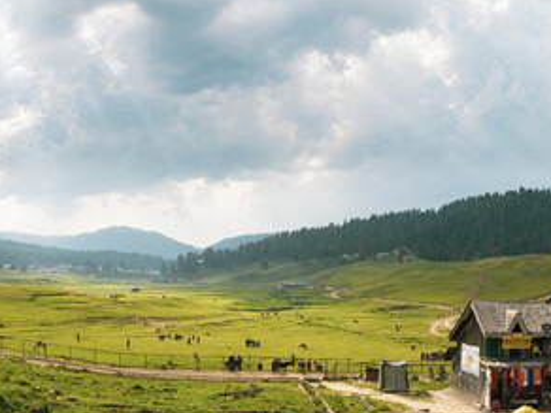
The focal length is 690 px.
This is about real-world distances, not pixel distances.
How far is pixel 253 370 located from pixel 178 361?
9109 mm

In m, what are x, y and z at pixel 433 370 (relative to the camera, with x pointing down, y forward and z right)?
(15.98, 65.45, 15.22)

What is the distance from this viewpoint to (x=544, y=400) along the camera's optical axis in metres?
48.4

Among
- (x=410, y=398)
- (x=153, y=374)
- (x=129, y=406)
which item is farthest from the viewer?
(x=153, y=374)

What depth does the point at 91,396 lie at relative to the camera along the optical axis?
46.3m

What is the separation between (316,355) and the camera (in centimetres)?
7859

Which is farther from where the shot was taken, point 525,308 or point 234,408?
point 525,308

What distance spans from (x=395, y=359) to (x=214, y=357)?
774 inches

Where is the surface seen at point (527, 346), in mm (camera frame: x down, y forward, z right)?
(10492, 49299, 18710)

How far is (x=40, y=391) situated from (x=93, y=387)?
5835mm

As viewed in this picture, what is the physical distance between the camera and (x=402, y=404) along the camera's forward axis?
4829 cm

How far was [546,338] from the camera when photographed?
4997cm

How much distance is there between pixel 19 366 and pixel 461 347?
109 ft

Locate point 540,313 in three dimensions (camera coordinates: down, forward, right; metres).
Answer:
(8.53, 51.83, 20.77)

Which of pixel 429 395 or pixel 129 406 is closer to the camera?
pixel 129 406

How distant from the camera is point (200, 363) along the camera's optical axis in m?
71.3

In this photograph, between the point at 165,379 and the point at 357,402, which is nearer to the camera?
the point at 357,402

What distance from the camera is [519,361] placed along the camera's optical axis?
49.2 metres

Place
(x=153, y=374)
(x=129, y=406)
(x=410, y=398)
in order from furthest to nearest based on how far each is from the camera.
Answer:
(x=153, y=374), (x=410, y=398), (x=129, y=406)

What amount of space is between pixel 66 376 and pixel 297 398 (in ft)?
56.2

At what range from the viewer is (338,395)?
5121 cm

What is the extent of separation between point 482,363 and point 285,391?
48.3 ft

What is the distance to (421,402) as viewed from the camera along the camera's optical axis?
4971 centimetres
